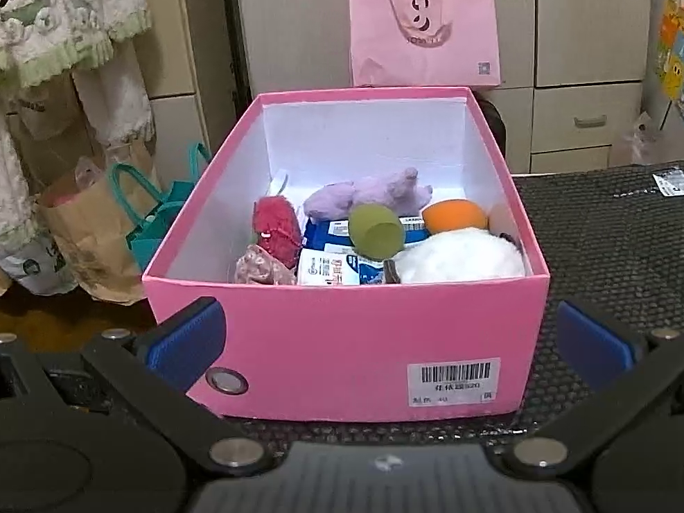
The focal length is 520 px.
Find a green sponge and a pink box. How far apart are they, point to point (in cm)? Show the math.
Green sponge: at (374, 229), depth ≈ 39.4 cm
Pink box: at (350, 349), depth ≈ 25.4 cm
Offset across the image ≈ 5.0 cm
Depth offset = 39.4 - 25.4 = 14.0 cm
Total distance = √(offset across the image² + depth offset²) = √(5.0² + 14.0²) = 14.9 cm
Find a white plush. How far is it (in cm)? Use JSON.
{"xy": [462, 255], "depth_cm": 26.6}
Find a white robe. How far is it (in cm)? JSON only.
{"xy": [31, 30], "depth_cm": 77.5}
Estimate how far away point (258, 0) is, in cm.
110.1
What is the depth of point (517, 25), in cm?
119.4
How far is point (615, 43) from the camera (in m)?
1.242
